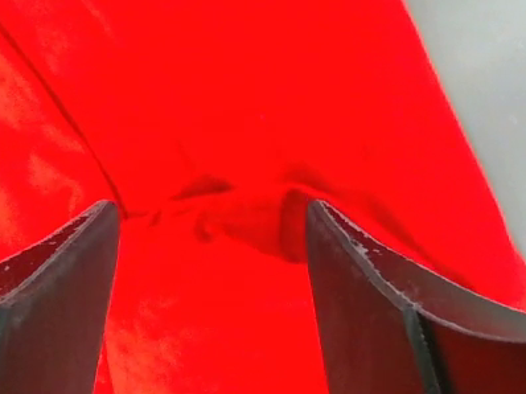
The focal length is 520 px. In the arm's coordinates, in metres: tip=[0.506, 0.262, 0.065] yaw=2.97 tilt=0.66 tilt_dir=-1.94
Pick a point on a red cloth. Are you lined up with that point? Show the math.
Red cloth: pixel (60, 15)
Going straight down, the gripper lands at: (197, 179)
Gap right in the picture ≈ -0.042 m
Gap up in the picture ≈ 0.055 m
Picture right, in the arm's axes = (cos(yaw), sin(yaw)) = (cos(2.97), sin(2.97)) = (-0.985, 0.171)
Picture up, in the arm's axes = (-sin(yaw), cos(yaw)) = (-0.171, -0.985)
Move = gap right * picture right + gap up * picture up = -0.042 * (-0.985, 0.171) + 0.055 * (-0.171, -0.985) = (0.032, -0.061) m
New position = tip + move = (0.506, 0.262) + (0.032, -0.061) = (0.538, 0.201) m
Distance to move = sqrt(0.032^2 + (-0.061)^2) = 0.069 m
Lined up (within 0.02 m)? 0.069 >= 0.02, so no
